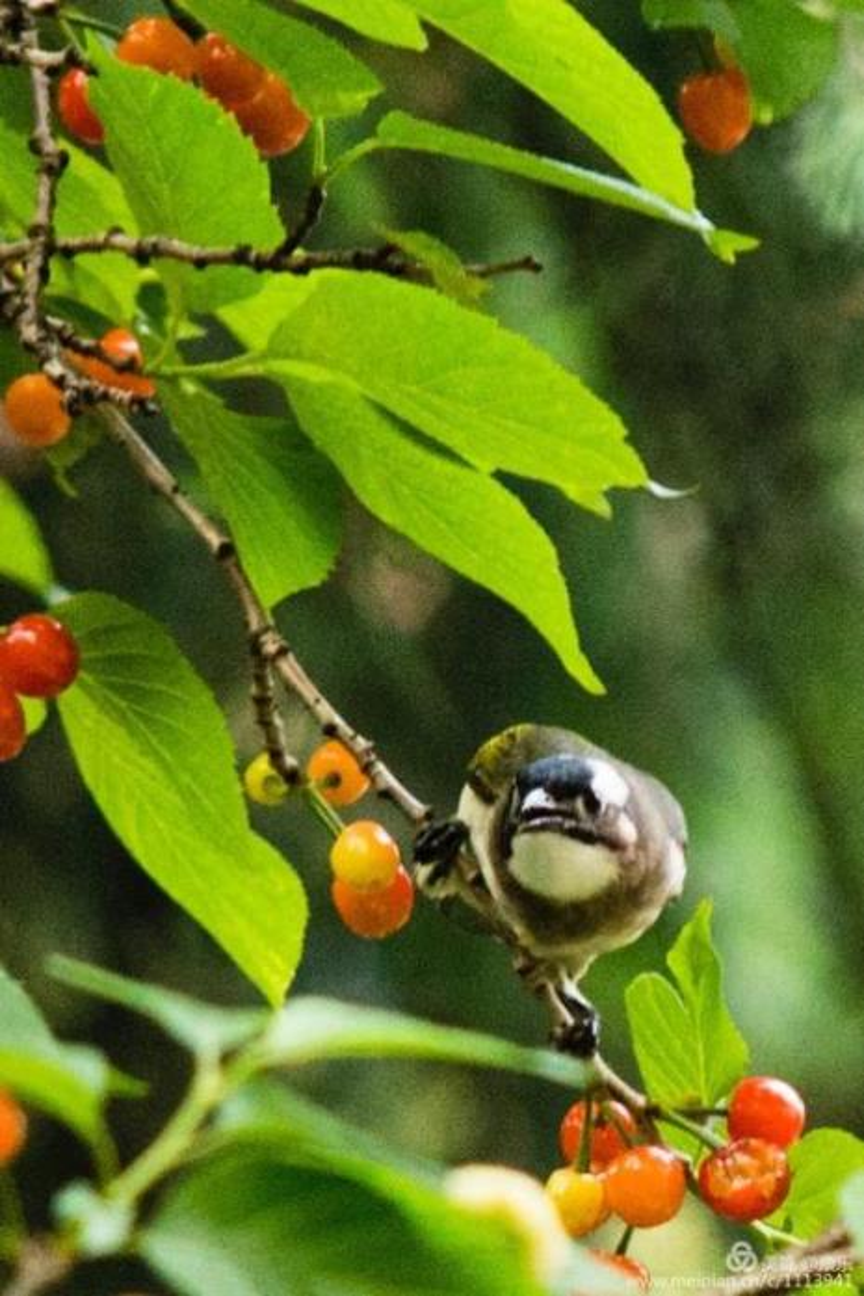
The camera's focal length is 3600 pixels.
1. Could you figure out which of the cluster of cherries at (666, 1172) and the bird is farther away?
the bird
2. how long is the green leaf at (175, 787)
71 millimetres
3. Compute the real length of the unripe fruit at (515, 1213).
15 millimetres
